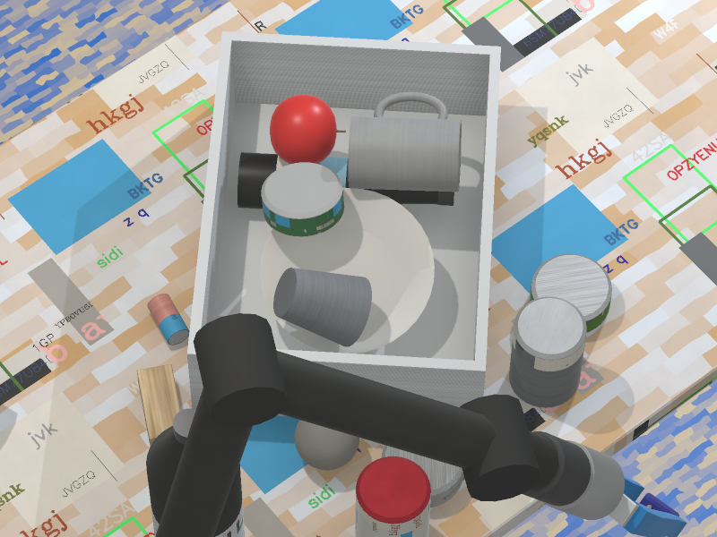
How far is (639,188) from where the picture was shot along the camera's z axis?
10.461ft

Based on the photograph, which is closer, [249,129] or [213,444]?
[213,444]

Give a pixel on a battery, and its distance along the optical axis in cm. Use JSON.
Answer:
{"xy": [168, 319], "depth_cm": 307.1}

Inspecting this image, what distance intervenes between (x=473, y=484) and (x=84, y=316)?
0.736m

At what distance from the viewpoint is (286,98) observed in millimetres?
3230

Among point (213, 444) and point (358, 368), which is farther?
point (358, 368)

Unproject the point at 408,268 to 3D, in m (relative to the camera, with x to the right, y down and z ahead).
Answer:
(0.052, 0.000, 3.067)

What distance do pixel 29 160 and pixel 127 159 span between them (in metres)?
0.108

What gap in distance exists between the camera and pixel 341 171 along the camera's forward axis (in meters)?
3.123

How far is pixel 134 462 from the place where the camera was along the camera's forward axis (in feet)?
9.881

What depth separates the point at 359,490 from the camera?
9.425ft

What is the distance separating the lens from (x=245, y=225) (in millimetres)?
3158

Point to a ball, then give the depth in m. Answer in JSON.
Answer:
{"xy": [324, 446], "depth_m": 2.957}

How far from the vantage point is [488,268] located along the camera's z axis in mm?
2995

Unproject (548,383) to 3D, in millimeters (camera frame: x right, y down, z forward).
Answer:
(194, 118, 2997)

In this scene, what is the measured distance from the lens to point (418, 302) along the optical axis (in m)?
3.045

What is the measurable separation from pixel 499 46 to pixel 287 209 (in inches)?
12.26

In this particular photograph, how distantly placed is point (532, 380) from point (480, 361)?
0.284 ft

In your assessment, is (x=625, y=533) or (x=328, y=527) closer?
(x=328, y=527)
